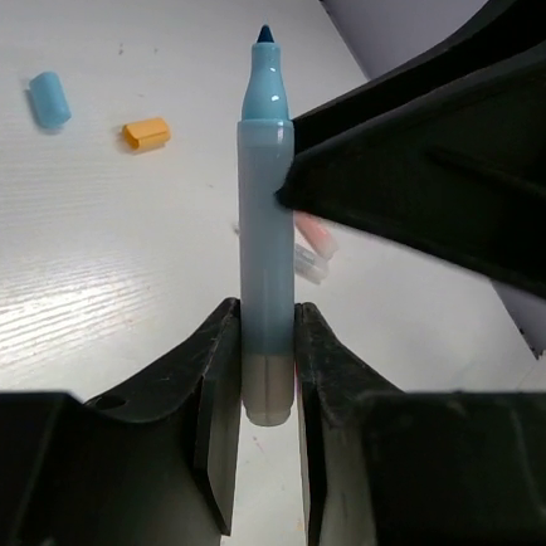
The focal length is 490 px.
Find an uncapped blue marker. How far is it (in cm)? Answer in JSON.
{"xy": [267, 249], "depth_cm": 12.2}
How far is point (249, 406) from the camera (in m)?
0.107
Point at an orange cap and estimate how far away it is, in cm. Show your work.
Location: (146, 133)
Edges: (124, 139), (169, 130)
Span in pixels = √((169 - 124)² + (139 - 130)²) = 46 px
Physical span ≈ 3.9 cm
Depth = focal length · physical span / span in pixels = 490 · 3.9 / 46 = 41.5 cm
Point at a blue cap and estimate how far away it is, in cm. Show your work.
Location: (48, 98)
Edges: (40, 74), (57, 128)
Span in pixels = √((57 - 40)² + (128 - 74)²) = 57 px
Physical span ≈ 4.4 cm
Depth = focal length · physical span / span in pixels = 490 · 4.4 / 57 = 37.8 cm
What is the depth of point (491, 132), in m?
0.113
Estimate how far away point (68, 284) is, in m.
0.328
